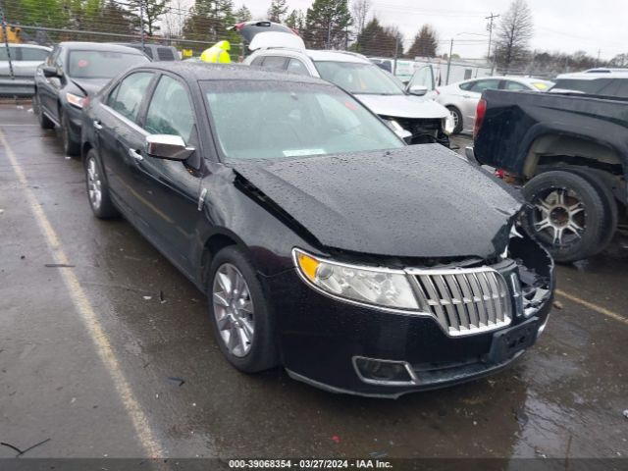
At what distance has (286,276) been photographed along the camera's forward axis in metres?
2.49

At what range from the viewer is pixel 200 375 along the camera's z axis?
9.69 ft

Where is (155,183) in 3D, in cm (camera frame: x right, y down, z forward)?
(-113, -38, 369)

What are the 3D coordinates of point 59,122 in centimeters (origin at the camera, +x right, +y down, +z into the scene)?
(-406, -181, 823)

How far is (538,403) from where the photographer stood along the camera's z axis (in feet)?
9.48

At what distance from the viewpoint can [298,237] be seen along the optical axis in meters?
2.51

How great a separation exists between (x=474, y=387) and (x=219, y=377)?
4.82 ft

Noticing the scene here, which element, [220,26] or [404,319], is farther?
[220,26]

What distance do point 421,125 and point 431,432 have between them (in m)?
6.41

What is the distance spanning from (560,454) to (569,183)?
2.92 metres

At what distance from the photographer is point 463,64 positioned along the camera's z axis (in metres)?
30.7

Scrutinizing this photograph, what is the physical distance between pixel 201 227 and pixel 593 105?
360cm

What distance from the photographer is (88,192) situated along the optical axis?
217 inches

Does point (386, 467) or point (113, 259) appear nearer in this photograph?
point (386, 467)

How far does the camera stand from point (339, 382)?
8.11 ft

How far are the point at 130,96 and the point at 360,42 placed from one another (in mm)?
23970

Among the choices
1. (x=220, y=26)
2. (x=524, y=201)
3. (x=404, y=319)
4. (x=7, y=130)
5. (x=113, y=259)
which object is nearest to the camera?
(x=404, y=319)

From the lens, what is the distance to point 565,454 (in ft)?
8.30

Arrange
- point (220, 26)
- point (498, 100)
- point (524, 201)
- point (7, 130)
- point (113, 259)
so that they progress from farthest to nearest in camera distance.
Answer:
point (220, 26), point (7, 130), point (498, 100), point (113, 259), point (524, 201)

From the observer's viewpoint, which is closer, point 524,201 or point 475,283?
point 475,283

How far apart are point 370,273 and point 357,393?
59 cm

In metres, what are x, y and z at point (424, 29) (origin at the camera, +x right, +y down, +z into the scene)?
(16.15, -30.08, 75.50)

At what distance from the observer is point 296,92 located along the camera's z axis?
3.91 m
